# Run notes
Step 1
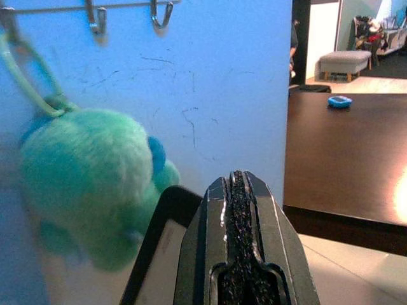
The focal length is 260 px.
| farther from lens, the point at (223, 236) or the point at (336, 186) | the point at (336, 186) |
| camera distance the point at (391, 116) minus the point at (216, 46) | 584 millimetres |
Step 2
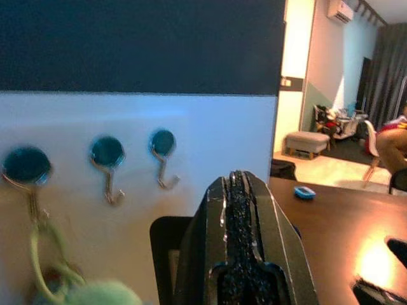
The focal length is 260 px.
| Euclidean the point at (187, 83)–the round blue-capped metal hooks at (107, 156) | 74 millimetres |
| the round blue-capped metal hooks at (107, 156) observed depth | 136 millimetres |
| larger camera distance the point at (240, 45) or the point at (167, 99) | the point at (240, 45) |
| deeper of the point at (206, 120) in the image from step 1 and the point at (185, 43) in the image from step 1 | the point at (206, 120) in the image from step 1 |
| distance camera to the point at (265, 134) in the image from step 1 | 300 millimetres |
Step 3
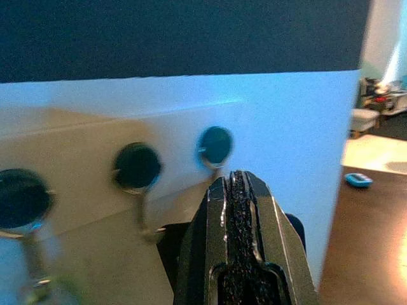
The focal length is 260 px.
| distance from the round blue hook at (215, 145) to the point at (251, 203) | 54 millimetres |
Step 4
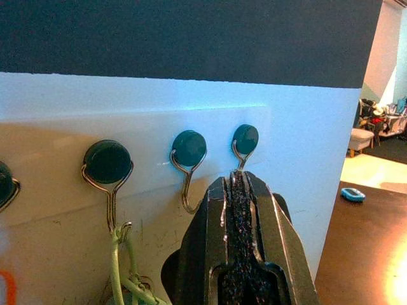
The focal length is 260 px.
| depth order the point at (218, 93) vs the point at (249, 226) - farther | the point at (218, 93) |
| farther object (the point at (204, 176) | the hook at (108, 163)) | the point at (204, 176) |
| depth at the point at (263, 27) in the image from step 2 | 229 millimetres |
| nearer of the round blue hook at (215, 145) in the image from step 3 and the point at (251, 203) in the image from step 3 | the point at (251, 203) in the image from step 3 |
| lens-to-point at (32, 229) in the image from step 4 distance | 84 millimetres |
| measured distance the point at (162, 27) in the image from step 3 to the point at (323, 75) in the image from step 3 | 131 millimetres |
